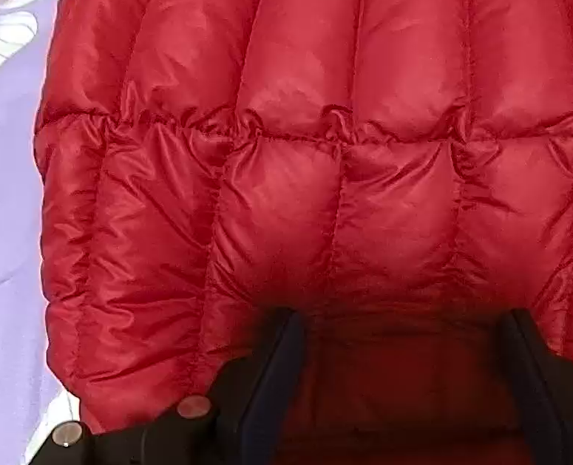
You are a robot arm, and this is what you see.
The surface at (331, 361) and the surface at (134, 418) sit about 5.6 cm from each other.
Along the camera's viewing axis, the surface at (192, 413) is 8.0 cm out.
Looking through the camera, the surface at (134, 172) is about 11.9 cm away.
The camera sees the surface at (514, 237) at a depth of 10.1 cm.
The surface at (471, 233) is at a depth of 10.5 cm.
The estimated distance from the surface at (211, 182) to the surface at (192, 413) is 6.1 cm.
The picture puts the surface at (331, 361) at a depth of 11.1 cm.
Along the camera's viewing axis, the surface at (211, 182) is 12.0 cm out.
